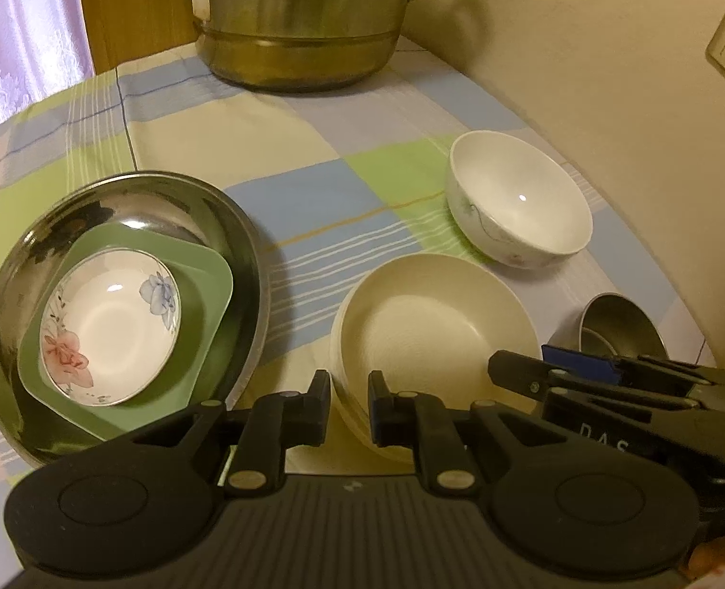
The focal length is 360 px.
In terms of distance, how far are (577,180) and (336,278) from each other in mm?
345

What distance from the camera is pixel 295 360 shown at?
8.15 inches

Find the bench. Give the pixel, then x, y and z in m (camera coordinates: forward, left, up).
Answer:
[314,190], at (0.278, 0.039, 0.084)

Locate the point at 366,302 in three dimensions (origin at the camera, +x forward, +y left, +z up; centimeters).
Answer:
(20.4, -0.2, -0.4)

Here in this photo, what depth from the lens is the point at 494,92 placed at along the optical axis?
1.451 feet

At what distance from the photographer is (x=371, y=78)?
39.3 centimetres

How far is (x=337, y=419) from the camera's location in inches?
7.54

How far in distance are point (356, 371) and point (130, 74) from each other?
0.487 m

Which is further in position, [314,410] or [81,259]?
[81,259]

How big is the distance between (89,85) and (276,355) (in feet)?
1.574

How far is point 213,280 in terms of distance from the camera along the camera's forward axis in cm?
21.3

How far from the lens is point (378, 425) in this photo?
3.97 inches

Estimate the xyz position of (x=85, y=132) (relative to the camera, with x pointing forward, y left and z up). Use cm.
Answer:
(27.5, 30.7, 18.1)

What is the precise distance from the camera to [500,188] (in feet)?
0.897

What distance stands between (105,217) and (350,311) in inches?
7.66

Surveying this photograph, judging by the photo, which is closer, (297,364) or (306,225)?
(297,364)

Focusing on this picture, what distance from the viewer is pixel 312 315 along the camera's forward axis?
224mm

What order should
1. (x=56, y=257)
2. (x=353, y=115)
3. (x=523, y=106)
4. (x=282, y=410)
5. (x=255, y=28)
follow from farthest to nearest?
1. (x=523, y=106)
2. (x=353, y=115)
3. (x=255, y=28)
4. (x=56, y=257)
5. (x=282, y=410)
